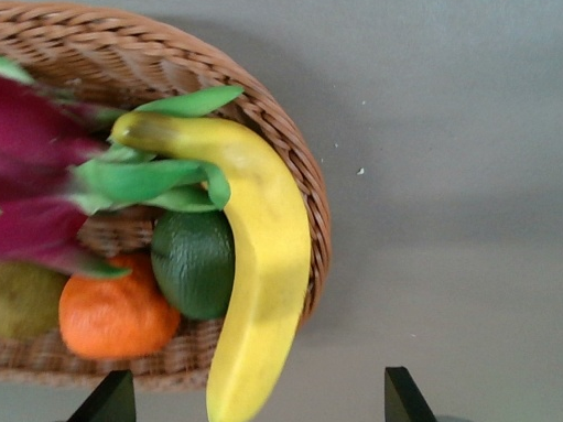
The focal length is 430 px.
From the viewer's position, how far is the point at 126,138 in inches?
7.27

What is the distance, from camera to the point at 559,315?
0.33 meters

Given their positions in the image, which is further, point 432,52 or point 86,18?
point 432,52

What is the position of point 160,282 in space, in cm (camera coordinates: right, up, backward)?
(-7.4, -4.4, -25.9)

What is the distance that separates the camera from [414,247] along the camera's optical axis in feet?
1.03

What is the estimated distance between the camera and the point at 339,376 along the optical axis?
370 mm

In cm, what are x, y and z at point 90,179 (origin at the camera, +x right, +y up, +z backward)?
(-8.4, 1.4, -18.8)

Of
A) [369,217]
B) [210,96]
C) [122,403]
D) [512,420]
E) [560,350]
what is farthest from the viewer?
[512,420]

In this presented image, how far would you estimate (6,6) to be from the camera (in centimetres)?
20.7

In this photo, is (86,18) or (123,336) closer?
(86,18)

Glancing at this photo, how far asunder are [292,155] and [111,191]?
0.293ft

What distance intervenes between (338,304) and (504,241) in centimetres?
13.3

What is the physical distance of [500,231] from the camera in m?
0.31

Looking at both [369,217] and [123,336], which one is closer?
[123,336]

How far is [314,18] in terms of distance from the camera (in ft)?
0.85

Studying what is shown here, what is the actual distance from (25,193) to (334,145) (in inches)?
7.20

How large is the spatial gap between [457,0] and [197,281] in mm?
225

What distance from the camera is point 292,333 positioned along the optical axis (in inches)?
9.39

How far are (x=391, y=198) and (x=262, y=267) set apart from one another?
0.13 meters

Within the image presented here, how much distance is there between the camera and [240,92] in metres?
0.19

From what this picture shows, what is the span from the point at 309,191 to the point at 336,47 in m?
0.10

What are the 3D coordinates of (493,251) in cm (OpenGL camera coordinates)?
(15.8, -3.0, -31.3)

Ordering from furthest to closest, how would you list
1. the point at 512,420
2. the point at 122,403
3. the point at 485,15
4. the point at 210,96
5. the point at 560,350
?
the point at 512,420 → the point at 560,350 → the point at 485,15 → the point at 210,96 → the point at 122,403
